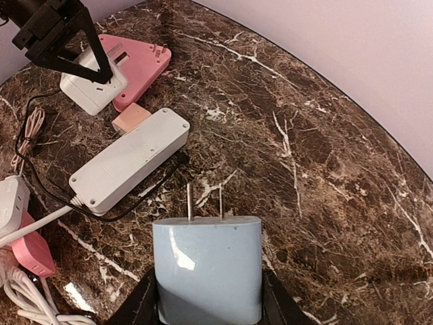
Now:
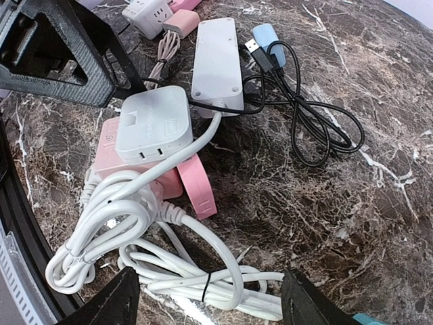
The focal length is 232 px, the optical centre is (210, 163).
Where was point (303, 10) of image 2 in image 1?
[272, 122]
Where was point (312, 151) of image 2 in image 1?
hidden
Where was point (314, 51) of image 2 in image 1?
[272, 186]
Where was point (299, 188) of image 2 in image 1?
out of view
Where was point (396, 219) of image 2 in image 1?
out of view
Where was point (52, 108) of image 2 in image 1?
out of view
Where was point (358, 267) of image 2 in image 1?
out of view
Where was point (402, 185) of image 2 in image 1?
out of view
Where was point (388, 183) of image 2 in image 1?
out of view
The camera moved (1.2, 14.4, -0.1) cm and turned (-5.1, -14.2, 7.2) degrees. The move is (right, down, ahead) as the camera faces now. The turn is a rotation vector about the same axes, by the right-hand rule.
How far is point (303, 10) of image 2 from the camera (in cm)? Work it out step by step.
Same point in image 1: (272, 122)
Lens distortion: too large to triangulate
Depth ≈ 30.5 cm
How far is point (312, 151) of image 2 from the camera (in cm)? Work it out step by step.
Same point in image 1: hidden, so can't triangulate
Depth ≈ 22.3 cm
